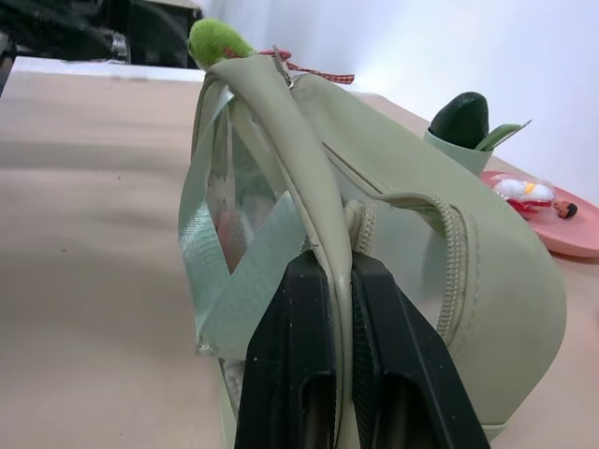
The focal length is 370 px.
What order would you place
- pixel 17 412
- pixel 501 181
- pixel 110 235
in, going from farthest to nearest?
pixel 501 181 → pixel 110 235 → pixel 17 412

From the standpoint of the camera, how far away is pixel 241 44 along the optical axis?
0.230 m

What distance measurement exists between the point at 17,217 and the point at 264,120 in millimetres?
277

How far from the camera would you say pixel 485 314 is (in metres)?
0.086

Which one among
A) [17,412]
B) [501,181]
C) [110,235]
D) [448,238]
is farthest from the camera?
[501,181]

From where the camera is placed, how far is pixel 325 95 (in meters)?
0.179

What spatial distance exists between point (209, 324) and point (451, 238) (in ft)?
0.300

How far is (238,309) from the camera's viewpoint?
12.6 centimetres

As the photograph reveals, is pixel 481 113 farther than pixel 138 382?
Yes

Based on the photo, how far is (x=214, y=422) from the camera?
7.44 inches

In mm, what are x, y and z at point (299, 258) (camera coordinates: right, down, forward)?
(1, 8, 86)

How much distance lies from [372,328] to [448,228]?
3.6 cm

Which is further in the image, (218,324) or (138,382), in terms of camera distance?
(138,382)

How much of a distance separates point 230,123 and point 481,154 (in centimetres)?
28.7

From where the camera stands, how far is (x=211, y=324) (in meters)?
0.136

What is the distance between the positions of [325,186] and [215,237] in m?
0.111

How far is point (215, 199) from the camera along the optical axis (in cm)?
20.5

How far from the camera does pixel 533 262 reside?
0.093 m

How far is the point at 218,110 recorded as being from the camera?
0.636 ft

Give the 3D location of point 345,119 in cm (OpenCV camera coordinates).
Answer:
(2.2, -4.6, 16.0)

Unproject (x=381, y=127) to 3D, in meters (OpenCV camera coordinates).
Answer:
(0.035, -0.040, 0.149)

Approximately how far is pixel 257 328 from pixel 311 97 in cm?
14.1

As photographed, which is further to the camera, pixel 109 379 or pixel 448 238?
pixel 109 379
